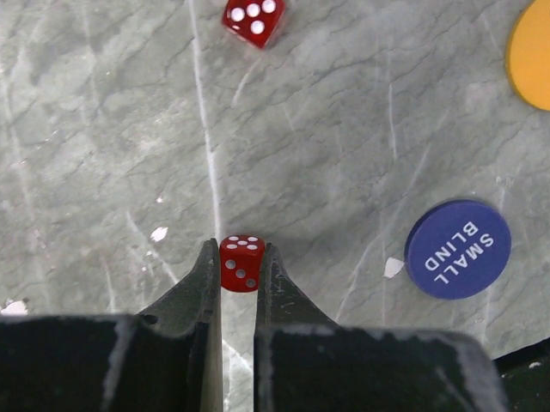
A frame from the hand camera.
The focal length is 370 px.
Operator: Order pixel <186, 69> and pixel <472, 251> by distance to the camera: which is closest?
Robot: pixel <186, 69>
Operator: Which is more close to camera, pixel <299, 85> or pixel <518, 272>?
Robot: pixel <299, 85>
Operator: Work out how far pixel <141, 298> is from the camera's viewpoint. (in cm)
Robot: 16.8
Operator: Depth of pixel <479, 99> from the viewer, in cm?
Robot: 15.3
